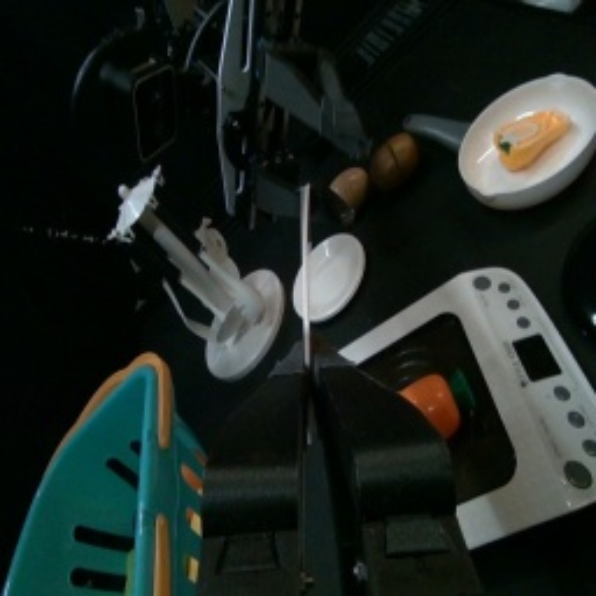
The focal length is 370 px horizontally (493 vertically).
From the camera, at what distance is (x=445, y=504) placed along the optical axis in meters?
0.071

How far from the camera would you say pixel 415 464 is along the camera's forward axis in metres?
0.072

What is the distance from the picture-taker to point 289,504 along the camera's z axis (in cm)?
7.0

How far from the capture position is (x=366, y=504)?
71mm

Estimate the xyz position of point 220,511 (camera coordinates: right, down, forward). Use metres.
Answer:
(-0.015, 0.030, 0.069)

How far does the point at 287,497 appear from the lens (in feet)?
0.229

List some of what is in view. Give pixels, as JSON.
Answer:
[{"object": "small plate", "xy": [534, 136]}, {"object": "cleaver", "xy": [306, 289]}]

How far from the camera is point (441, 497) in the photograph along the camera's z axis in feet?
0.232

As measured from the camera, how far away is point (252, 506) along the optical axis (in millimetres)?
70

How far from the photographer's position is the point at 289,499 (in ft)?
0.228
